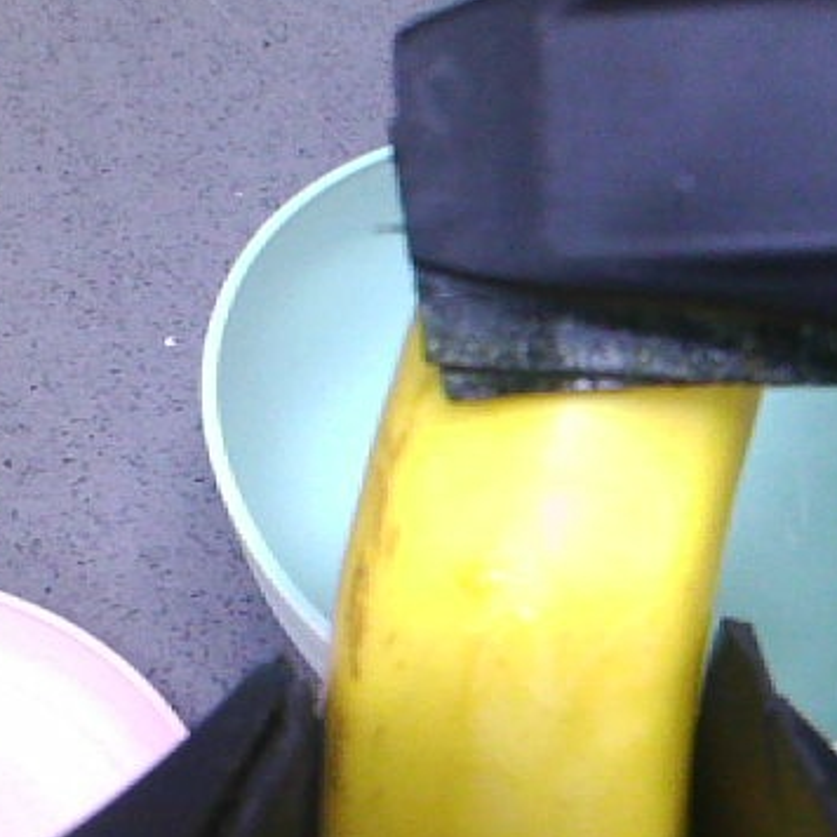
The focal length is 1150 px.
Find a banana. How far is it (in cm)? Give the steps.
Position in the image: (537, 548)
Endpoints: (328, 716), (691, 747)
Size in the image = √((691 - 328)² + (747 - 716)²) = 364 px
Real size ≈ 3.6 cm
Distance = focal length × real size / size in the image = 1150 × 3.6 / 364 = 11.4 cm
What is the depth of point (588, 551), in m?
0.105
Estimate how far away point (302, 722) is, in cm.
11.2
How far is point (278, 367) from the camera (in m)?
0.298
